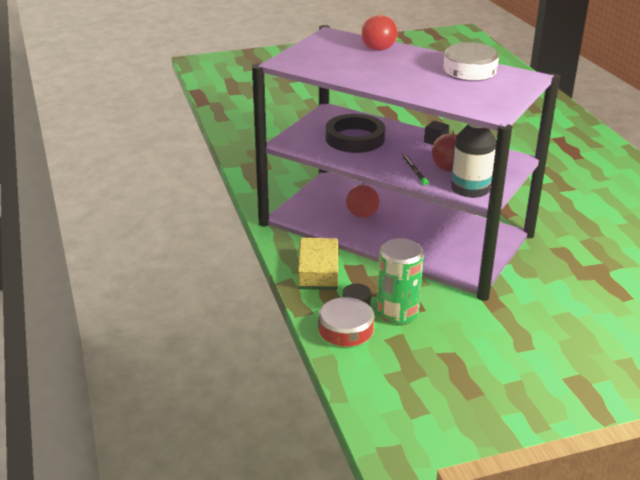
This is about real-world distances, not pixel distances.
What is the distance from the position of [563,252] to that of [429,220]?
0.792 feet

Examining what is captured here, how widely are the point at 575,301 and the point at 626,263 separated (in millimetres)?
155

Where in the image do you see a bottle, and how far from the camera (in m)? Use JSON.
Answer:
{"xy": [473, 161], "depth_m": 1.348}

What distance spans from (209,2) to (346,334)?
4.267 meters

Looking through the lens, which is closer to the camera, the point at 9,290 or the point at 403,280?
the point at 9,290

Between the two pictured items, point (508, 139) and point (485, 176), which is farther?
point (485, 176)

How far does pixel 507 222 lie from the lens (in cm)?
161.7

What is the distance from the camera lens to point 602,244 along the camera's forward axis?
5.111 feet

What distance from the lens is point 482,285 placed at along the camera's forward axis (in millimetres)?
1405

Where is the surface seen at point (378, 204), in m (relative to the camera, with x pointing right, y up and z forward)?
(0.106, 0.064, 1.596)

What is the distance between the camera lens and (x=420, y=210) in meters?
1.633

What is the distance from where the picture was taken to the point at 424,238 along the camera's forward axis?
5.100 ft

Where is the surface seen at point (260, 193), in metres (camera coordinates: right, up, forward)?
(-0.105, 0.082, 1.565)

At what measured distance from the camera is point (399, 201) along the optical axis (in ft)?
5.444

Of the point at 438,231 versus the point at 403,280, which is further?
the point at 438,231

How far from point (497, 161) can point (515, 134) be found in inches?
26.06

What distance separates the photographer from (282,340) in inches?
104.66

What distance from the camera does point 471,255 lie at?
1511 mm
